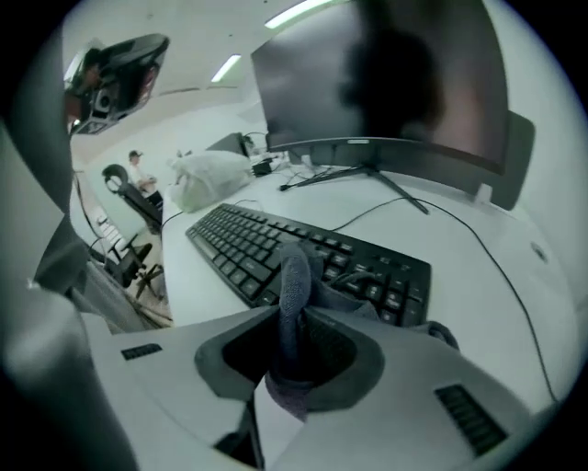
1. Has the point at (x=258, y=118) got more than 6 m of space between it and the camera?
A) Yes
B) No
B)
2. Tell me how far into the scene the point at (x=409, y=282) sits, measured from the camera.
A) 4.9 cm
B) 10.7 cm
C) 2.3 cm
B)
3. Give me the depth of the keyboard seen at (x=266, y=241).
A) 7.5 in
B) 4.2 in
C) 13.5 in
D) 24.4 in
A)
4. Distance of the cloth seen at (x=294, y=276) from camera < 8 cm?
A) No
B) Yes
A)
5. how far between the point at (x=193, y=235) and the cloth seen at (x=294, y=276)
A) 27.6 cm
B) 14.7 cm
A)
